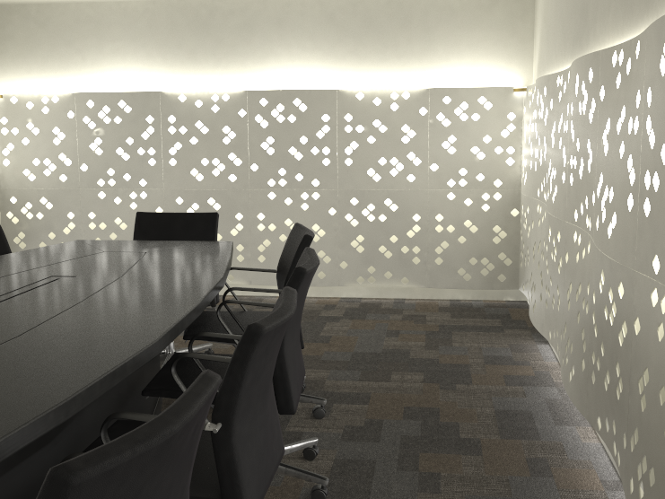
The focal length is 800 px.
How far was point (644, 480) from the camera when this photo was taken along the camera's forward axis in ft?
6.64

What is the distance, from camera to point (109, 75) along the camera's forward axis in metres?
5.49

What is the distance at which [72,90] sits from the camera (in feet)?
18.2

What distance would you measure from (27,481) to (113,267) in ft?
3.72

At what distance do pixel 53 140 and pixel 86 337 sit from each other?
3900 mm

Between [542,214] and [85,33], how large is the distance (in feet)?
10.9

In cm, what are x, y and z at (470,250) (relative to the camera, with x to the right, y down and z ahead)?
(91, 1, 520)

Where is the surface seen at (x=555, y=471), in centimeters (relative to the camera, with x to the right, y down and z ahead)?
(75, 75, 268)

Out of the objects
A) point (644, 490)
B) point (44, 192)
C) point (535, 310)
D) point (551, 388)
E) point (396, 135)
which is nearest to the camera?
point (644, 490)

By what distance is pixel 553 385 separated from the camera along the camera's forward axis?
11.8 ft

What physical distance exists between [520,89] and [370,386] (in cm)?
234

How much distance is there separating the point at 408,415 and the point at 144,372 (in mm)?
1075

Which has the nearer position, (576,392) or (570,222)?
(576,392)

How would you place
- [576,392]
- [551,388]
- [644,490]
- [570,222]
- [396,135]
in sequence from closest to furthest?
[644,490], [576,392], [570,222], [551,388], [396,135]

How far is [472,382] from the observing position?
3632mm

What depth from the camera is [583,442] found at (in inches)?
115

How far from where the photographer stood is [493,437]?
2988mm

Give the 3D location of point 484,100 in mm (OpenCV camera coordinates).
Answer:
(993, -978, 5195)

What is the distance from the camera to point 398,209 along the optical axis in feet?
17.1

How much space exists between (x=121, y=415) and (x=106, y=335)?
337mm

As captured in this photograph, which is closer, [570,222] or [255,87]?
[570,222]

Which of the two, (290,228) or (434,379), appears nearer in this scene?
(434,379)

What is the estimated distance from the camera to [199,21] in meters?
5.36
